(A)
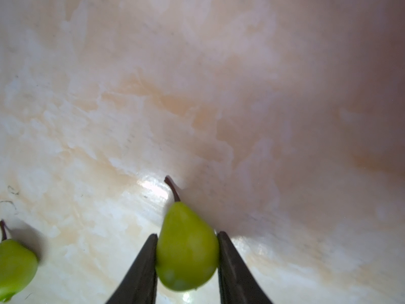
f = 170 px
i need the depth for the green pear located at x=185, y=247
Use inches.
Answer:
~3.1 inches
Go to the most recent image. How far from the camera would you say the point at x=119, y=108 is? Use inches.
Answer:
~3.5 inches
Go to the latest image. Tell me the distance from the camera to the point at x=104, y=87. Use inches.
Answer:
~3.4 inches
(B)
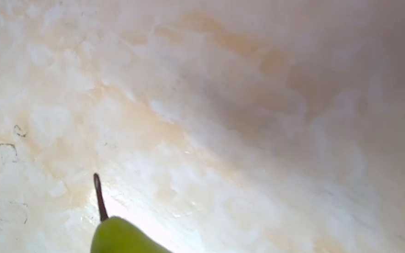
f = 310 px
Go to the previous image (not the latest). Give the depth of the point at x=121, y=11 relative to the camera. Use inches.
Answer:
~3.0 inches
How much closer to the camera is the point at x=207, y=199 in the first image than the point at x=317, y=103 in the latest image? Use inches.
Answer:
1.9 inches
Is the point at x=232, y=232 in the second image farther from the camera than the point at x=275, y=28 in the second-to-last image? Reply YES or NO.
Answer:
YES
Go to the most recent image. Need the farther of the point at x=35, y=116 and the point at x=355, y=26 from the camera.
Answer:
the point at x=35, y=116
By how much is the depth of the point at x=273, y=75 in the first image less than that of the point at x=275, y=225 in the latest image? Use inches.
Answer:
3.0 inches
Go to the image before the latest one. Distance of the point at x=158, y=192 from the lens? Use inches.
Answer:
~3.9 inches
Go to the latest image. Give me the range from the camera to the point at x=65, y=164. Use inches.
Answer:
~6.5 inches
